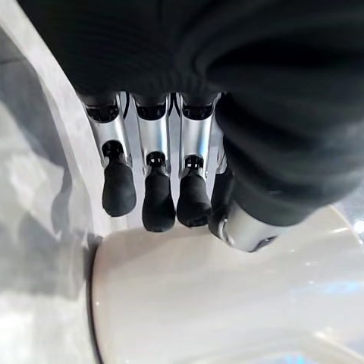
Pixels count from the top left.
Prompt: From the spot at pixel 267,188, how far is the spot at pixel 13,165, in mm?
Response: 88 millimeters or so.

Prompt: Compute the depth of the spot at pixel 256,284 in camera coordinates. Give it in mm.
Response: Its depth is about 139 millimeters.

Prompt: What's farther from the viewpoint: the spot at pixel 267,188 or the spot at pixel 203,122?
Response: The spot at pixel 203,122 is further.

